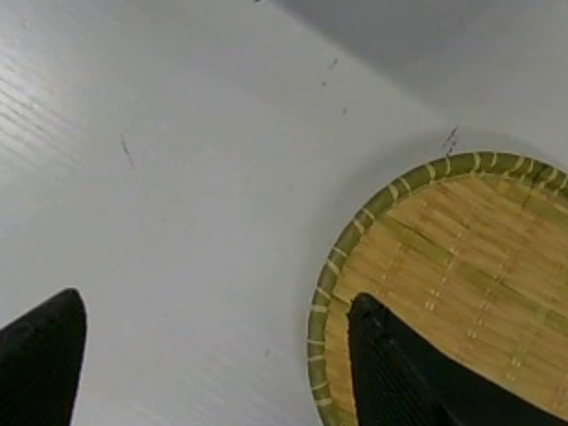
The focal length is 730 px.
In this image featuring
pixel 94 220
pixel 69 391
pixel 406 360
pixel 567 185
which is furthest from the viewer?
pixel 567 185

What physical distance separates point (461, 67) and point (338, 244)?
11.5cm

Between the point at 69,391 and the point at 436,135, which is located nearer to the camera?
the point at 69,391

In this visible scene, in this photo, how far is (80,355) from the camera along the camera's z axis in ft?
0.477

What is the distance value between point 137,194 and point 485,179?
16.6 cm

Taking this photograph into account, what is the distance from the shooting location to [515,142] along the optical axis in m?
0.375

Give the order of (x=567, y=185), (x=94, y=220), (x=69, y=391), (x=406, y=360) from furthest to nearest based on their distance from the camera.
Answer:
(x=567, y=185) → (x=94, y=220) → (x=69, y=391) → (x=406, y=360)

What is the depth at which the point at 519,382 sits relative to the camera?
0.363 m

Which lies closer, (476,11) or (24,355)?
(24,355)

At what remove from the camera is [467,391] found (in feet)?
0.311

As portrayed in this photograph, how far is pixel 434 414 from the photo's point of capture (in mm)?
87

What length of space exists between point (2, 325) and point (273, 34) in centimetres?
18.5

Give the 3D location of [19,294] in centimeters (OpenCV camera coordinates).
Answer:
(-12.0, 3.7, 32.1)

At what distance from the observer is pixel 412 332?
122mm

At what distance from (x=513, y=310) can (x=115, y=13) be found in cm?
23.9

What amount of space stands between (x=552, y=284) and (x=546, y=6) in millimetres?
143

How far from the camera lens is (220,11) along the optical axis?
34.1 cm

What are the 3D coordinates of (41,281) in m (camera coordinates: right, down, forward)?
(-0.110, 0.031, 0.324)

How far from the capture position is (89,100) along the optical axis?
0.328m

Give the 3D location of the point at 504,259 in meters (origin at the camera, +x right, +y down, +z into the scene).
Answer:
(0.108, 0.023, 0.361)

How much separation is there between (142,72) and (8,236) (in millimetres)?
97

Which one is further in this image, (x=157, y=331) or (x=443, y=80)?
(x=443, y=80)

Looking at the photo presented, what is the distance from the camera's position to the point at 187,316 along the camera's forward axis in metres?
0.338
